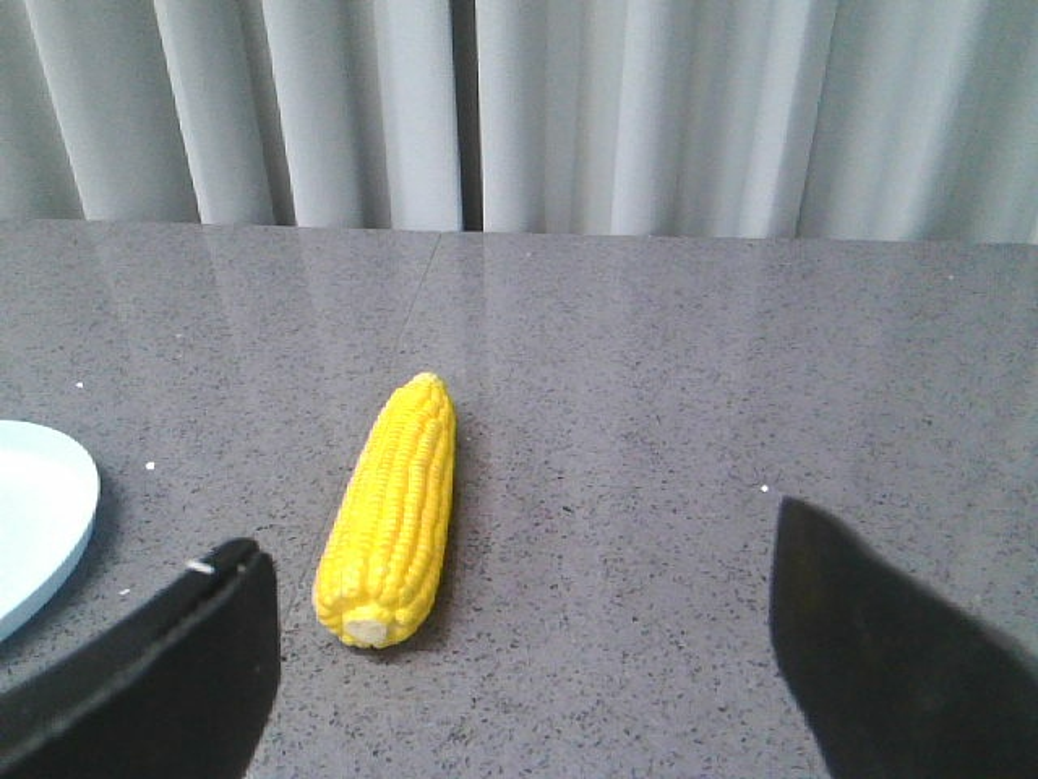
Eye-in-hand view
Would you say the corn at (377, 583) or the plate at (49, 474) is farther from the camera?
The plate, it's more distant.
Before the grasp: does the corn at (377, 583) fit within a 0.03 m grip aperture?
No
